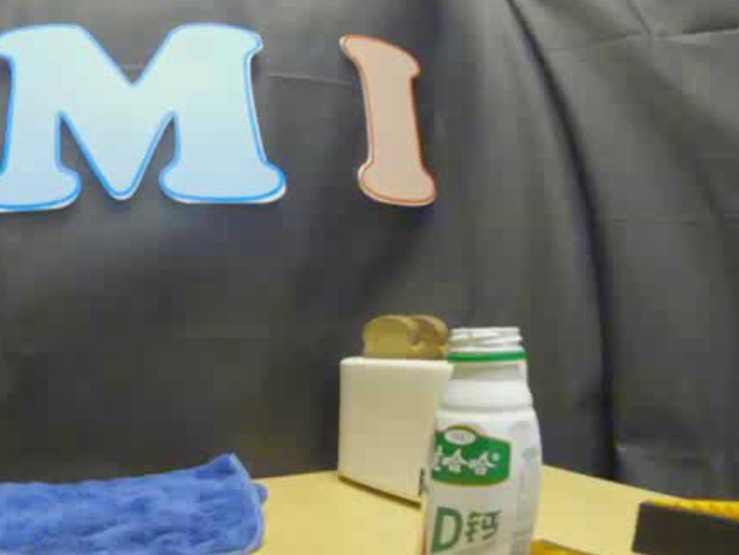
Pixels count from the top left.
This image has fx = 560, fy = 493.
**Question:** Of the two, the folded blue towel near (x=76, y=517) and the bottle near (x=476, y=493), which one is farther back? Tell me briefly.
**Answer:** The folded blue towel, I'd say.

**Question:** The spot at (x=577, y=409) and the spot at (x=50, y=388): which one is nearer to the camera? Tell me briefly.
**Answer:** Should be the spot at (x=50, y=388).

**Question:** What distance separates the spot at (x=512, y=71) from the camera? Report lengths in millimetres. Tell me briefly.
**Answer:** The spot at (x=512, y=71) sits about 916 millimeters away.

**Question:** Tell which is farther away: the spot at (x=100, y=504) or the spot at (x=135, y=378). Tell me briefly.
**Answer:** The spot at (x=135, y=378) is deeper.

**Question:** distance camera the spot at (x=37, y=7)
Report lengths in millimetres. Tell me briefly.
**Answer:** The depth is 653 millimeters.

